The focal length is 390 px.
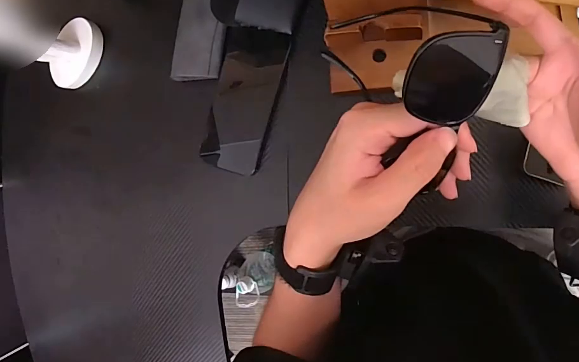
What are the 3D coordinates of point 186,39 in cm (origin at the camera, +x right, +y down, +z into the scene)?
(-13.0, -16.9, 43.9)

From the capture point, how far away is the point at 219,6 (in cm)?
42.0

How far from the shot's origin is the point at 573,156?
0.695ft

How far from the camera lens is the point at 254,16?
417 mm

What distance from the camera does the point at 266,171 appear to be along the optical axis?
1.431 feet

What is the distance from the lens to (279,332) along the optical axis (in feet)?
1.14

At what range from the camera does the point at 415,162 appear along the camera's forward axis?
20.7 cm

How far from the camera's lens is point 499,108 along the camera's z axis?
221 mm

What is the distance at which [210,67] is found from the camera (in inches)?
17.19

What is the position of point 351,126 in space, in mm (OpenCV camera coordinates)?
(35, -31, 223)

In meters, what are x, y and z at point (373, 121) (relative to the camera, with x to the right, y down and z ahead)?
(0.047, -0.034, 0.217)

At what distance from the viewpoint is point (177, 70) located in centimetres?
45.0
